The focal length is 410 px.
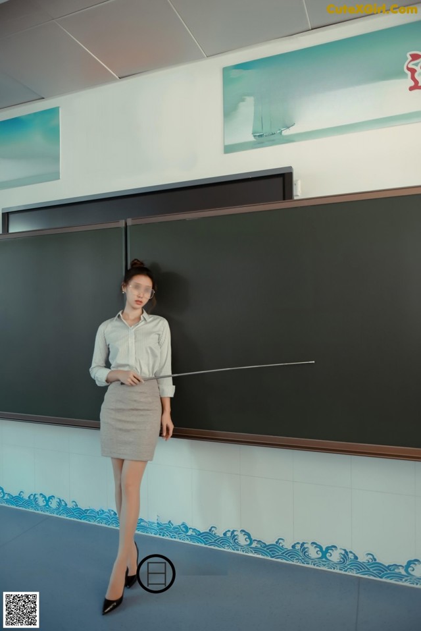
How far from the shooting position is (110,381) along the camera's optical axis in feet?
6.91

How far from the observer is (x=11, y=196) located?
306cm

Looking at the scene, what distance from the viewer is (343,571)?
2.20m

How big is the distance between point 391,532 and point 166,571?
47.1 inches

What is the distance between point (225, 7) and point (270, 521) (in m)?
2.75

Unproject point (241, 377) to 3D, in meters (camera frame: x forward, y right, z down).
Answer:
(2.08, 0.16, 0.31)

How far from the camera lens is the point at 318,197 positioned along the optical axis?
6.38ft

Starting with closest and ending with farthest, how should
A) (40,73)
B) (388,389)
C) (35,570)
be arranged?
(388,389)
(35,570)
(40,73)

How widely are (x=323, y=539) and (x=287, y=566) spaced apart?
25 cm

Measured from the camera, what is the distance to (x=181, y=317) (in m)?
2.22

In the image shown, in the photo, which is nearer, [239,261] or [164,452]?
[239,261]

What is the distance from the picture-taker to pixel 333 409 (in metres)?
1.93

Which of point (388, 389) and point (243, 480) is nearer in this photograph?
point (388, 389)

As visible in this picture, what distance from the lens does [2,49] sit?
2.44 meters

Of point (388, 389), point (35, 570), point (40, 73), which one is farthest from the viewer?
point (40, 73)

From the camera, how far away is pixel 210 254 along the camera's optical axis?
2.16 metres

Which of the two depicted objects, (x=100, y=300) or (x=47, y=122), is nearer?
(x=100, y=300)

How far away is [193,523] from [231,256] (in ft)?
5.33

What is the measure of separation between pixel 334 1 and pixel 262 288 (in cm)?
147

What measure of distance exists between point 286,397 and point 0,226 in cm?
251

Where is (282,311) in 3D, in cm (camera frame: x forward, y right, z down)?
(202, 35, -2)

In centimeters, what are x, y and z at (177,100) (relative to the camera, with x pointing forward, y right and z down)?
(254, -20, -132)

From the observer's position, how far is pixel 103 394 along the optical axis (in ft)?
7.84
